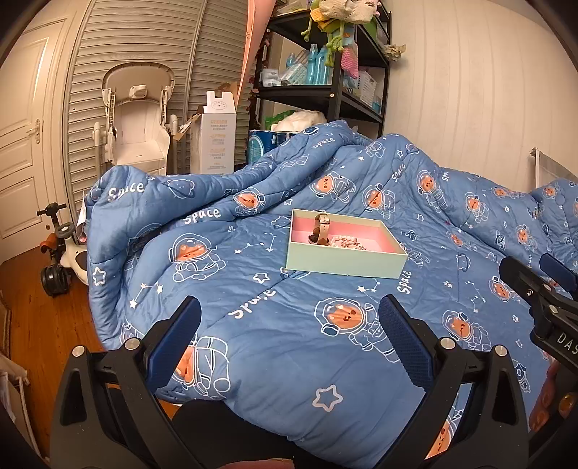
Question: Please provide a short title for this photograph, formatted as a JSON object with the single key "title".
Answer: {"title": "Open Box on a Space-Themed Quilt"}

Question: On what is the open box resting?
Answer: The open box is resting on a blue quilted cover.

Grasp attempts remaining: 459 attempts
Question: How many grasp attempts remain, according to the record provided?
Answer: 459 attempts

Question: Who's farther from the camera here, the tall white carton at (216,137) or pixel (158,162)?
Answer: Pixel (158,162)

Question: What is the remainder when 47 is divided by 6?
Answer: The remainder is 5.

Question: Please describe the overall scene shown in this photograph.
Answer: A blue quilt printed with astronauts and stars is spread across an indoor space, with an open, pink-lined box placed on it. Behind it stand a black shelf rack holding assorted items, a tall white carton and a pale seat, with a cream door to the left. Black gripper parts are visible in the foreground.

